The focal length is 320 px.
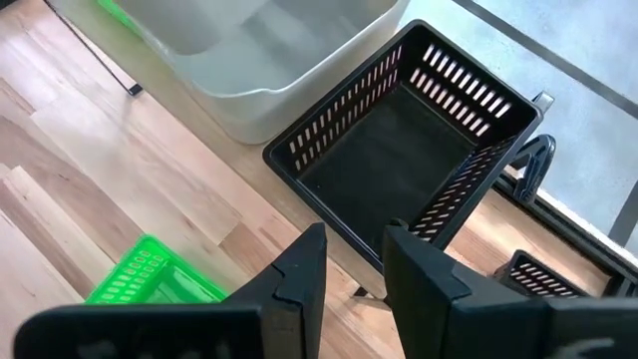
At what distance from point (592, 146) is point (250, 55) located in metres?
1.62

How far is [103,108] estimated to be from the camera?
42.2 cm

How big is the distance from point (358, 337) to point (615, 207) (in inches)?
57.43

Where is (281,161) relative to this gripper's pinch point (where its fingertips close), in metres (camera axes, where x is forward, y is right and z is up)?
(0.096, -0.037, 0.031)

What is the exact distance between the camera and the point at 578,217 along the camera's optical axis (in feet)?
1.28

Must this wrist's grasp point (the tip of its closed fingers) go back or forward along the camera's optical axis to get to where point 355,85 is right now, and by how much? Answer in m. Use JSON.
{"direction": "forward", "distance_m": 0.109}

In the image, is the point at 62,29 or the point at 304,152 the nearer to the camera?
the point at 304,152

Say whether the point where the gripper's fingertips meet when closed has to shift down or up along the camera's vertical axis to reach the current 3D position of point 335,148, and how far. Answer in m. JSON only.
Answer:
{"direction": "up", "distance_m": 0.043}

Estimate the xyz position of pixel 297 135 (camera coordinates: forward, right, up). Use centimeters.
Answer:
(20.2, -1.6, 2.8)

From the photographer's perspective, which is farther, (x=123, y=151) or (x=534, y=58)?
(x=534, y=58)

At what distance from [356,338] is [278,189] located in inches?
8.18

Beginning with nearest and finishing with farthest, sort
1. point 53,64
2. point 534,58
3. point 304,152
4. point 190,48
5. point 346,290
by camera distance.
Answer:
point 304,152
point 190,48
point 346,290
point 53,64
point 534,58

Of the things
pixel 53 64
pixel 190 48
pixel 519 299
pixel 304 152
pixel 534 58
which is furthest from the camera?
pixel 534 58

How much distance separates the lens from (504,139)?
0.23 metres

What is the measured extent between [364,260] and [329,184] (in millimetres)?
59

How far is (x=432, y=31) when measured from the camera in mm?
231

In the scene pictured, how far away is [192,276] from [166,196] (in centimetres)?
10.8

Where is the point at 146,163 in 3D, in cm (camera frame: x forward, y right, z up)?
(40.1, -22.2, 2.2)

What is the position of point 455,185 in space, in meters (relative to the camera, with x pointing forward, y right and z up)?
(0.230, 0.093, -0.004)

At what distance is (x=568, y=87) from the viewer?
1467mm

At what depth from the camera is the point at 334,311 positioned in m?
0.36

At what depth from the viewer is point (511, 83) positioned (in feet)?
4.79

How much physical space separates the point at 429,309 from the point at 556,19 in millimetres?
2086

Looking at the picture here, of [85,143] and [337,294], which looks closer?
[337,294]

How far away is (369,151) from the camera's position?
0.25m

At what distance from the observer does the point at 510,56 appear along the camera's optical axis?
1.51m

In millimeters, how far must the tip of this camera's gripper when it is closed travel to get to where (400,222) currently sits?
129
